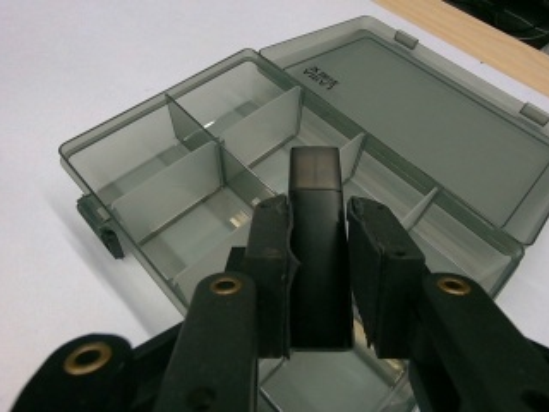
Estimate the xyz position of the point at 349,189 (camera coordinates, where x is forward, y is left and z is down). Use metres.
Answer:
(0.230, -0.046, -0.010)

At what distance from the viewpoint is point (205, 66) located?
291 mm

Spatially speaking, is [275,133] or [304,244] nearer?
[304,244]

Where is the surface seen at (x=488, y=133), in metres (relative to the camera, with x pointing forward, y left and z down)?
(0.258, -0.152, -0.052)

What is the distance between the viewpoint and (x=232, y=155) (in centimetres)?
19.1

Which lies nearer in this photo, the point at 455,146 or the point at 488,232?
the point at 488,232

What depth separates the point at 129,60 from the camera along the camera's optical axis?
0.292m

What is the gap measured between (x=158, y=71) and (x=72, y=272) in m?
0.164

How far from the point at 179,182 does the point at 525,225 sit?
0.203 m

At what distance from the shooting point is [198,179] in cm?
20.5

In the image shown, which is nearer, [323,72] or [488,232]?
[488,232]

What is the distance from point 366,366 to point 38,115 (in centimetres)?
25.9

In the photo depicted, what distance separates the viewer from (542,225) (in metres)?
0.217

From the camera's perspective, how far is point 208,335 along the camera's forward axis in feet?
0.182

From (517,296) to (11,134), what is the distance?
1.059 feet

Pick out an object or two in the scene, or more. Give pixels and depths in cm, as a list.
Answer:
- dividers [258, 121]: 21.2 cm
- small black block [319, 249]: 8.7 cm

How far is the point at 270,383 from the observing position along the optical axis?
0.561ft

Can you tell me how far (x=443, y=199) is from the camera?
189mm
